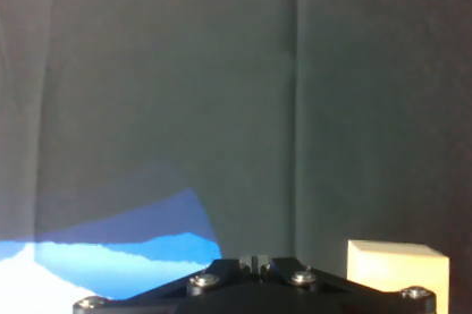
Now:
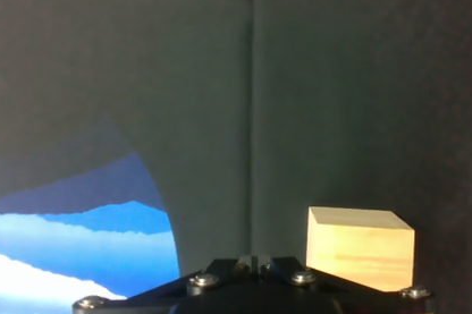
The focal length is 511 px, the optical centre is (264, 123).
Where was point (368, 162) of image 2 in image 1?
[402, 200]
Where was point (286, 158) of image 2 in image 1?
[327, 195]
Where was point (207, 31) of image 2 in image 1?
[256, 81]
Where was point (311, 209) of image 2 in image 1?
[351, 241]
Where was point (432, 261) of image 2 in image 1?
[465, 294]
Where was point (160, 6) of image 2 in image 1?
[216, 60]
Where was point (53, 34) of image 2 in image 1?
[123, 84]
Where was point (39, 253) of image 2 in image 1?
[100, 280]
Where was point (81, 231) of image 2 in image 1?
[140, 261]
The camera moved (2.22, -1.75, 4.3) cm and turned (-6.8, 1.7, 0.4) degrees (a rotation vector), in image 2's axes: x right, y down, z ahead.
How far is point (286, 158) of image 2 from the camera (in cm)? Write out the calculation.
Match in image 1: (327, 195)
Lens distortion: small
With the camera's turn undone = (327, 195) rotated by (6.8, -1.7, -0.4) degrees = (311, 133)
Shift in x = 311 - 286 = 25 px
Pixels from centre = 311 - 264 = 47 px
Depth = (focal length × move right - pixels from centre × move ahead) / shift = (511 × 2.22 - 47 × 4.3) / 25 = (1134.42 - 202.1) / 25 = 932.32 / 25 = 37.3 cm
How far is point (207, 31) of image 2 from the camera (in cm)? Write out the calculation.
Match in image 1: (256, 81)
Lens distortion: small
With the camera's turn undone = (256, 81) rotated by (6.8, -1.7, -0.4) degrees = (240, 19)
Shift in x = 240 - 207 = 33 px
Pixels from centre = 240 - 264 = -24 px
Depth = (focal length × move right - pixels from centre × move ahead) / shift = (511 × 2.22 - (-24) × 4.3) / 33 = (1134.42 - (-103.2)) / 33 = 1237.62 / 33 = 37.5 cm
